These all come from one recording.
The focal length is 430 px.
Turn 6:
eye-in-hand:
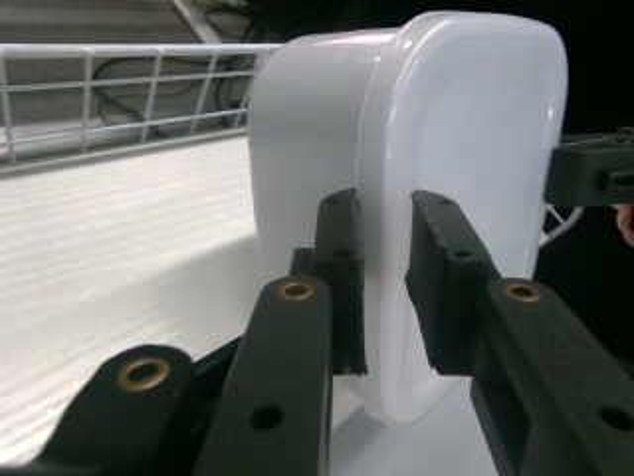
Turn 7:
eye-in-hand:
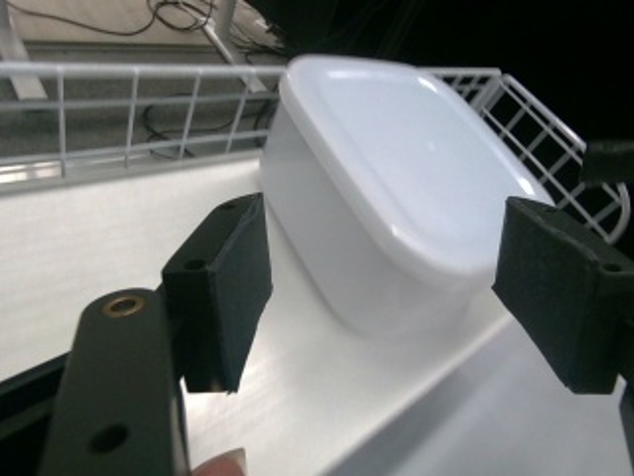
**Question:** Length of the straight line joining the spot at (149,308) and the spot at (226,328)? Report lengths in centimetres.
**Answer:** 1.6 cm

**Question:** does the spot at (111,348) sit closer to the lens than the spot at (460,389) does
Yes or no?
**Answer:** yes

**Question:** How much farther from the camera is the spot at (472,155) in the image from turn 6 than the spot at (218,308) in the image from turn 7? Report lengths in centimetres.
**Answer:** 8.3 cm

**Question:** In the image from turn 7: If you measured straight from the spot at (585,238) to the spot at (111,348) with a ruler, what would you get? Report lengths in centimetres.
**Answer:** 8.9 cm

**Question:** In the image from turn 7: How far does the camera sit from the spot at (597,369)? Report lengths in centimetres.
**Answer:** 7.9 cm

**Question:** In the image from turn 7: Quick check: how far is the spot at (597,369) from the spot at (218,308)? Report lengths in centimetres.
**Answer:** 7.4 cm

